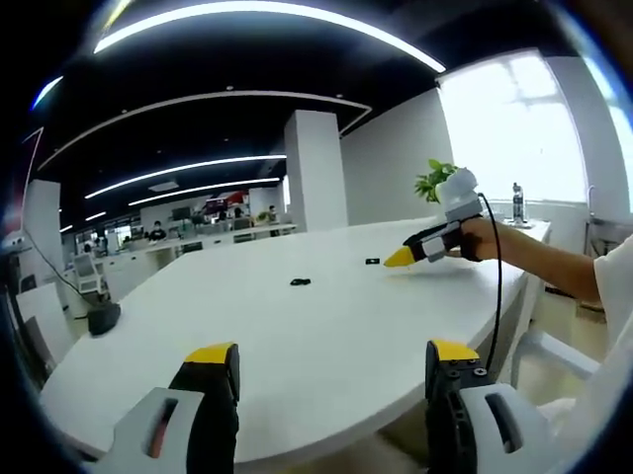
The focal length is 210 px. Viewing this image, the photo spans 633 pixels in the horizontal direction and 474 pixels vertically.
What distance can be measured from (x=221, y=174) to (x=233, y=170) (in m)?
0.392

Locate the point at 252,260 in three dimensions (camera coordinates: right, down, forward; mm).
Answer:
(-208, 35, 573)

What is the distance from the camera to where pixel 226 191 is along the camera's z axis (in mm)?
5201

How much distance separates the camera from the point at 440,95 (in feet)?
6.393

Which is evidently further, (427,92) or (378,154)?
(378,154)

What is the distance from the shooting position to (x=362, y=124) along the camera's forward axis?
3461 millimetres

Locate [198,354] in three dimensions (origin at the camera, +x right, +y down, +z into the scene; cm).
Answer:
(-6.4, 5.4, 8.2)

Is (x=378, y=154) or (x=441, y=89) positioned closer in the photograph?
(x=441, y=89)

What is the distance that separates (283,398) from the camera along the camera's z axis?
4.20 inches

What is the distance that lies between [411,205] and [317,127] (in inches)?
75.03

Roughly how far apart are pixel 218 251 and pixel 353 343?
2.751 feet

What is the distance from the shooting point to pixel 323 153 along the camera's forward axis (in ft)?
9.991

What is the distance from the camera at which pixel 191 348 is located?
0.530 feet

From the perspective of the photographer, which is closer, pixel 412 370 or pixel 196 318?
pixel 412 370

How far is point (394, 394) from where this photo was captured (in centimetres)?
10.1

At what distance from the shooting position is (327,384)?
0.118 meters

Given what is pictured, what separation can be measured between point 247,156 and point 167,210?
9.347 feet
